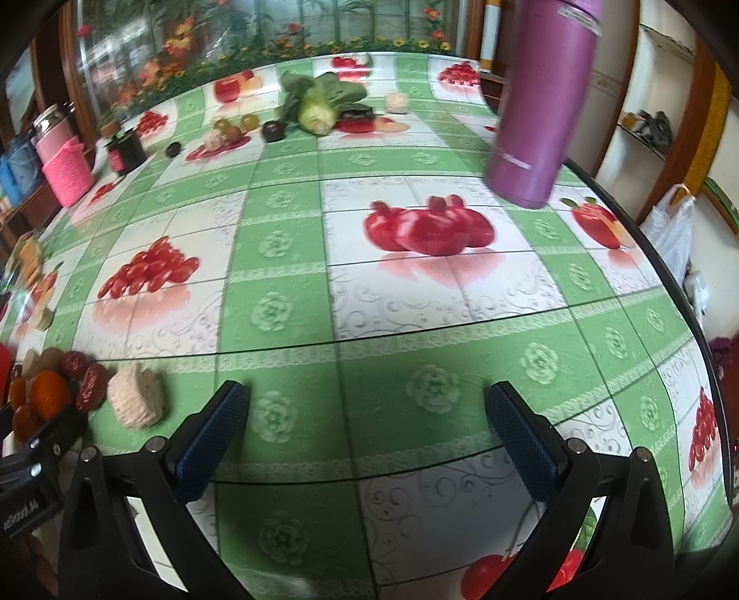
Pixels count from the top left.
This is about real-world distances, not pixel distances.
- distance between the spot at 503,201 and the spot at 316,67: 38.0 centimeters.
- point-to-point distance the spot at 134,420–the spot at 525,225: 25.9 centimeters.
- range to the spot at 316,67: 33.5 centimeters.
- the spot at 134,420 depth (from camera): 8.1 centimeters.
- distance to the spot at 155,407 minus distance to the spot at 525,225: -8.7 centimeters.
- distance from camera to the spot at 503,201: 19.9 centimeters.
